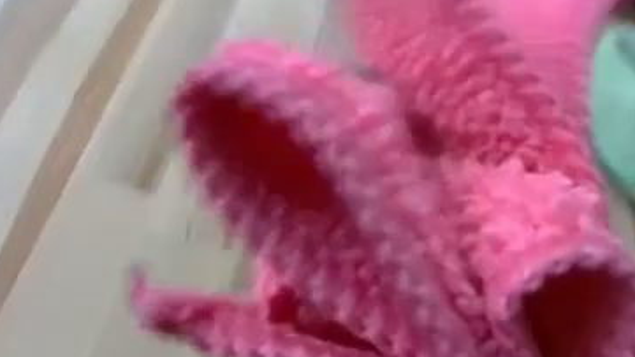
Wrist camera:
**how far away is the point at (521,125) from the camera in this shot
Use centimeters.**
About 8.8 centimeters

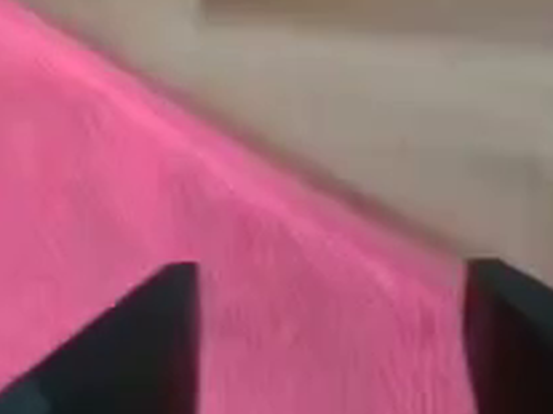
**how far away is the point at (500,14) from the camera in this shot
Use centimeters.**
About 15.9 centimeters

